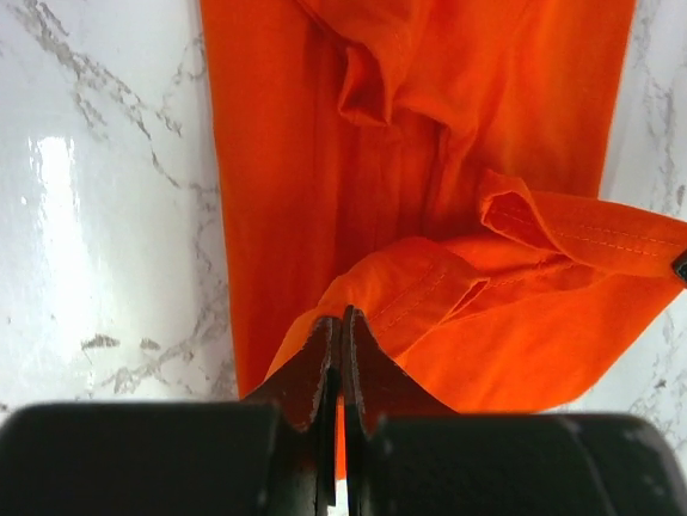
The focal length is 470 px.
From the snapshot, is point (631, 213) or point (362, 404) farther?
point (631, 213)

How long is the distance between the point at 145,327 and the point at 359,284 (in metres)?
0.108

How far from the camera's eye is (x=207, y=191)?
202mm

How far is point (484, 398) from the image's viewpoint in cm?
27.8

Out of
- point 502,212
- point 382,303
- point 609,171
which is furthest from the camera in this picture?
point 609,171

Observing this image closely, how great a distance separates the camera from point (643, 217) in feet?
0.666

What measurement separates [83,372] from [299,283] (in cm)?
10.4

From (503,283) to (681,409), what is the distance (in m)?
0.303

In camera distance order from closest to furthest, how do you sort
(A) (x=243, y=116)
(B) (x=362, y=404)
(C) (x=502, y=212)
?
(B) (x=362, y=404)
(A) (x=243, y=116)
(C) (x=502, y=212)

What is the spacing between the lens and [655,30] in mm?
258

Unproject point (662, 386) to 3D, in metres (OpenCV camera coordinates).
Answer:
(0.262, 0.105, 0.377)

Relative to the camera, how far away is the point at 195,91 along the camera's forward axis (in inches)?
7.40

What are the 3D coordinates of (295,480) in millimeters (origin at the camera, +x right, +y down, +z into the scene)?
(-5, 25, 52)

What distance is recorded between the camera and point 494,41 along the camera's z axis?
20.2cm

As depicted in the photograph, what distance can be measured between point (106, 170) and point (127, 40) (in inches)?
1.95

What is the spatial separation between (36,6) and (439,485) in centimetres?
20.1

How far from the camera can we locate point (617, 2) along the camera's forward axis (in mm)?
237

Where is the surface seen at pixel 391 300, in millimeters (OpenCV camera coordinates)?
(18, 16, 172)

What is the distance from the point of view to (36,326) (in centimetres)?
19.5

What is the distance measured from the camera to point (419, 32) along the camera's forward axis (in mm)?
187

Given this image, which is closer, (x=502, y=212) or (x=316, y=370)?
(x=316, y=370)
